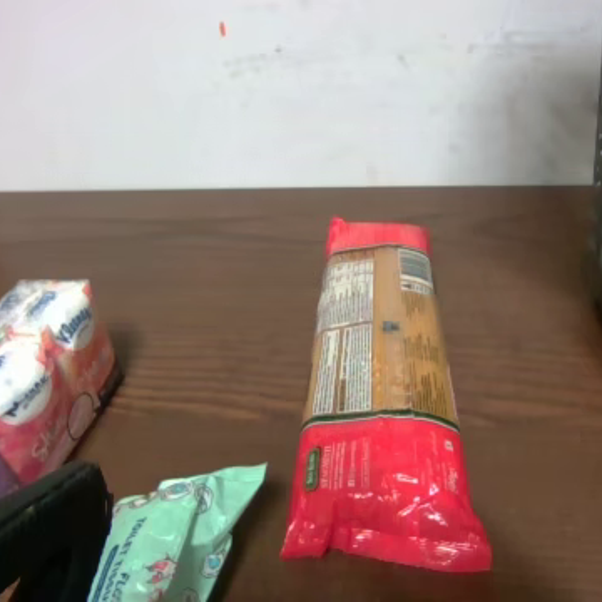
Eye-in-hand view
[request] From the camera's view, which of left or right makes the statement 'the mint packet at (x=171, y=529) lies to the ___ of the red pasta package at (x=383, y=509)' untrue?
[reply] right
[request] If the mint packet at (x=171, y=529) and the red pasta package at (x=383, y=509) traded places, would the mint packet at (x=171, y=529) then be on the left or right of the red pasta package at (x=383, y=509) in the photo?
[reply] right
